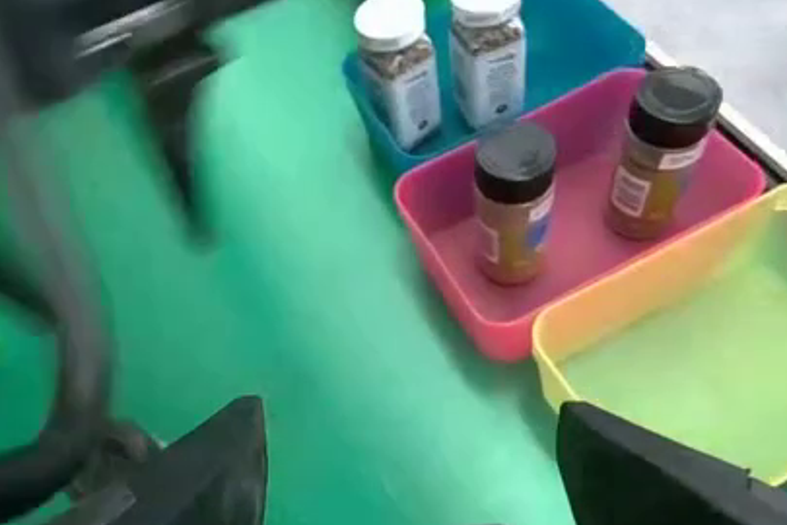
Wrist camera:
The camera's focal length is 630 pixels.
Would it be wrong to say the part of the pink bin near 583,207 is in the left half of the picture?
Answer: yes
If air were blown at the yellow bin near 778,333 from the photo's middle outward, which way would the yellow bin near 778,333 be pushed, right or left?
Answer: right
